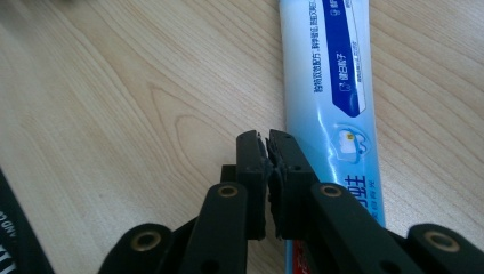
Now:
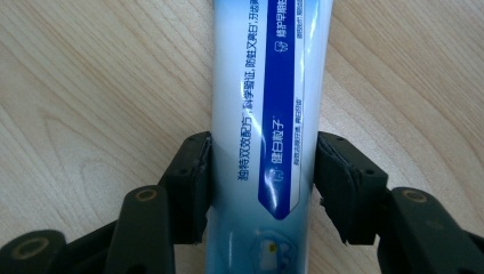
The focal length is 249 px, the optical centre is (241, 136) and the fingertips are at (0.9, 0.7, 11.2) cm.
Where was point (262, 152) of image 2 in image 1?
[331, 73]
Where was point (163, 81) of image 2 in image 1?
[240, 58]
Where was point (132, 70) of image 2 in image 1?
[217, 52]
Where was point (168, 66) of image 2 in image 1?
[243, 48]
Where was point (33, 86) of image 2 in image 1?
[145, 68]
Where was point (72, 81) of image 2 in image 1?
[172, 63]
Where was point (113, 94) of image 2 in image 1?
[202, 69]
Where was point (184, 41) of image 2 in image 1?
[254, 31]
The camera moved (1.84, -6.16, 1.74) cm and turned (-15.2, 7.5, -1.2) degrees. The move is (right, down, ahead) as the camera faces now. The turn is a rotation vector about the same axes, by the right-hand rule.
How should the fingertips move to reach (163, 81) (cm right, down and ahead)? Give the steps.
Same point in image 1: (240, 58)
Lens distortion: small
Without the rotation = (240, 58) rotated by (15.2, -7.5, 1.2) degrees = (207, -25)
Disparity in y = -25 − 81 = -106 px
Pixels from centre = -25 − 136 = -161 px
Depth = (focal length × move down − pixels from centre × move ahead) / disparity = (249 × (-6.16) − (-161) × 1.74) / (-106) = (-1533.84 − (-280.14)) / (-106) = -1253.7 / (-106) = 11.8 cm
Right of the camera = (x − centre x) × depth / focal length = (163 − 241) × 11.8 / 249 = -3.7 cm
Down from the camera = (y − centre y) × depth / focal length = (81 − 136) × 11.8 / 249 = -2.6 cm
From the fingertips = (right, down, depth) − fingertips = (-3.7, -2.6, 11.8) − (0.9, 0.7, 11.2) = (-4.6, -3.3, 0.6) cm
Would the fingertips close on that exact spot? no
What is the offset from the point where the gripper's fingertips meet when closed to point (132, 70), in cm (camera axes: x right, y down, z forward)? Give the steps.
Same point in image 1: (217, 52)
Lens distortion: small
Without the rotation = (217, 52) rotated by (15.2, -7.5, 1.2) degrees = (180, -35)
Disparity in y = -35 − 70 = -105 px
Pixels from centre = -35 − 136 = -171 px
Depth = (focal length × move down − pixels from centre × move ahead) / disparity = (249 × (-6.16) − (-171) × 1.74) / (-105) = (-1533.84 − (-297.54)) / (-105) = -1236.3 / (-105) = 11.8 cm
Right of the camera = (x − centre x) × depth / focal length = (132 − 241) × 11.8 / 249 = -5.2 cm
Down from the camera = (y − centre y) × depth / focal length = (70 − 136) × 11.8 / 249 = -3.1 cm
From the fingertips = (right, down, depth) − fingertips = (-5.2, -3.1, 11.8) − (0.9, 0.7, 11.2) = (-6.1, -3.8, 0.6) cm
Would the fingertips close on that exact spot? no
